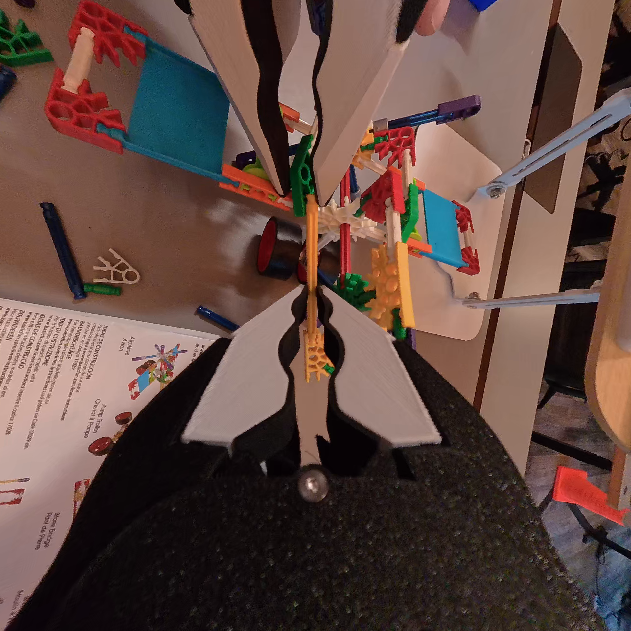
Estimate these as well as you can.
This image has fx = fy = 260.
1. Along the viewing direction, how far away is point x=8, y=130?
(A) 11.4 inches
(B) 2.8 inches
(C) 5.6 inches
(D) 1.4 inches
C
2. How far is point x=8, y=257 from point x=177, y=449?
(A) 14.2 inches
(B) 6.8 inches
B
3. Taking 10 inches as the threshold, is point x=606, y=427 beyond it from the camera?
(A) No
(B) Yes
A
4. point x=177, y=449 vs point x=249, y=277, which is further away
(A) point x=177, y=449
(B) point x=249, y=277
B
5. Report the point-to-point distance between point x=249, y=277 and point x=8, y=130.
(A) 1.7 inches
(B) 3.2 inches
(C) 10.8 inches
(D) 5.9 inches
D
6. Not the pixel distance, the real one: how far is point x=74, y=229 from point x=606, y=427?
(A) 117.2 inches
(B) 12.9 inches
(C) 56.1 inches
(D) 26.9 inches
B
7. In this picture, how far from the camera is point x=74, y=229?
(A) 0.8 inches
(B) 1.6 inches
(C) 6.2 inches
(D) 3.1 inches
C
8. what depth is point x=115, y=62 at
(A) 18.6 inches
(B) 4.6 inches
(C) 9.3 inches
B
